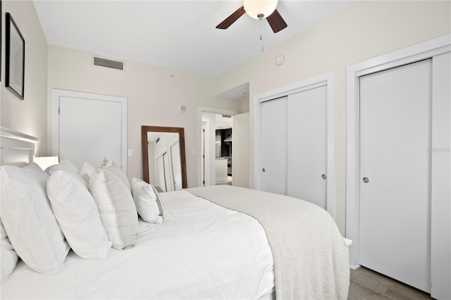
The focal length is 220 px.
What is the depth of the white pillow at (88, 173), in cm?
165.9
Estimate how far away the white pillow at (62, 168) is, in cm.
154.4
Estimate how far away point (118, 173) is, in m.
1.710
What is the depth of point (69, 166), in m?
1.970
